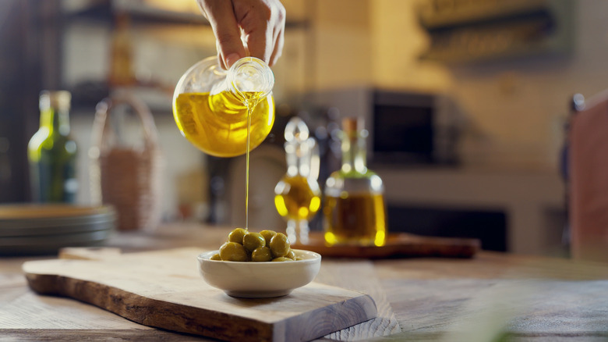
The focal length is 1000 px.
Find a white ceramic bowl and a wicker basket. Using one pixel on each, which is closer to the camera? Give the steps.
White ceramic bowl: at (259, 274), depth ≈ 111.7 cm
Wicker basket: at (126, 168), depth ≈ 196.4 cm
Depths: 111.7 < 196.4
Closer to the camera: white ceramic bowl
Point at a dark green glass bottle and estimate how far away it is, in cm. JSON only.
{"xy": [53, 151], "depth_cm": 193.6}
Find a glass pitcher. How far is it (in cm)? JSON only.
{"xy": [298, 183], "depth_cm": 168.5}
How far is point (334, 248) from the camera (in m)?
1.573
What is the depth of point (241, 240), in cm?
115.6
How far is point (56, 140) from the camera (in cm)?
194.2
